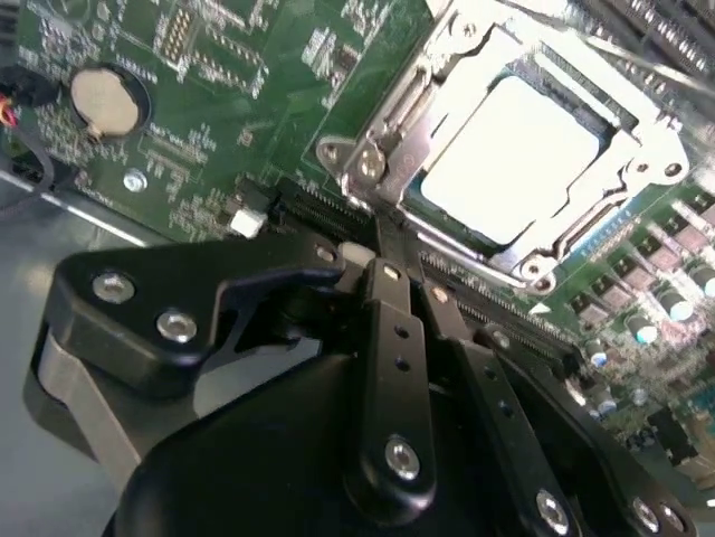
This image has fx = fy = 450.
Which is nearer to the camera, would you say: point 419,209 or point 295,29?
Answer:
point 295,29
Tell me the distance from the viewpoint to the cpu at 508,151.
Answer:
13.2 cm
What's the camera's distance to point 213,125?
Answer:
14.1 cm
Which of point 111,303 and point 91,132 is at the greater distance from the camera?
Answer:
point 91,132
